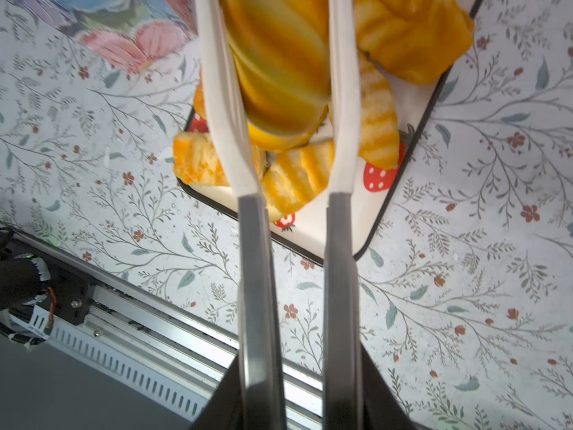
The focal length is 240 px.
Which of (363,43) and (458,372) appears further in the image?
(458,372)

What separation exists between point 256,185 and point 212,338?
329 millimetres

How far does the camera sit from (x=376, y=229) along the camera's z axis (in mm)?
266

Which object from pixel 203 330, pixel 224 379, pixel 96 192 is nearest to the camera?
pixel 224 379

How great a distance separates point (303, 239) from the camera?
0.30 metres

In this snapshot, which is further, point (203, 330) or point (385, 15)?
point (203, 330)

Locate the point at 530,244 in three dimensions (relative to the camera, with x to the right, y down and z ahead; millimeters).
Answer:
(265, 30, 242)

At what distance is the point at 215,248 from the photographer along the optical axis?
1.083 feet

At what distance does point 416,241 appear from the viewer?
0.27 metres

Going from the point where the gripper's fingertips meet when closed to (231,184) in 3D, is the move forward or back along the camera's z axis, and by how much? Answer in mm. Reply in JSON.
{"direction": "back", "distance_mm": 24}

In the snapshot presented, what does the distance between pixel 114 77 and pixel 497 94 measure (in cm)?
49.4

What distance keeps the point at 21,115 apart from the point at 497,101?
2.173 feet

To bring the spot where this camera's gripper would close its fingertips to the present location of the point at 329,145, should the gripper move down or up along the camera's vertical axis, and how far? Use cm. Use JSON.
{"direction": "up", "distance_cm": 12.0}

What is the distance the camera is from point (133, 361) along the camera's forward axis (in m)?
0.36

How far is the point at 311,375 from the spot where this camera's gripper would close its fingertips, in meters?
0.26

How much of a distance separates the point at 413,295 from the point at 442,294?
3.2 cm

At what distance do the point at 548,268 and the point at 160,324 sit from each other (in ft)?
1.57

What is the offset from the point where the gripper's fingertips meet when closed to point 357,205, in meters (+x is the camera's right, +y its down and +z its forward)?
(0.079, -0.059, 0.185)

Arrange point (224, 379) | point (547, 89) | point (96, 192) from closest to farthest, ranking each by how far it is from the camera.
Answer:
point (224, 379), point (547, 89), point (96, 192)

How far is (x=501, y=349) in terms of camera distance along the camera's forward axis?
25.3 cm

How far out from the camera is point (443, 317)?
0.871ft

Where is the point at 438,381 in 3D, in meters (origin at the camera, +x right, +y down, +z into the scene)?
(0.177, 0.180, 0.270)

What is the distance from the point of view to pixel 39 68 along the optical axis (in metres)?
0.39

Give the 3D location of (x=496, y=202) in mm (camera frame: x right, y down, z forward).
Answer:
(232, -13, 248)

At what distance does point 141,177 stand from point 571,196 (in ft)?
1.70

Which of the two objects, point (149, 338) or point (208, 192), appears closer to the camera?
point (208, 192)

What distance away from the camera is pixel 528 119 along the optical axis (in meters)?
0.24
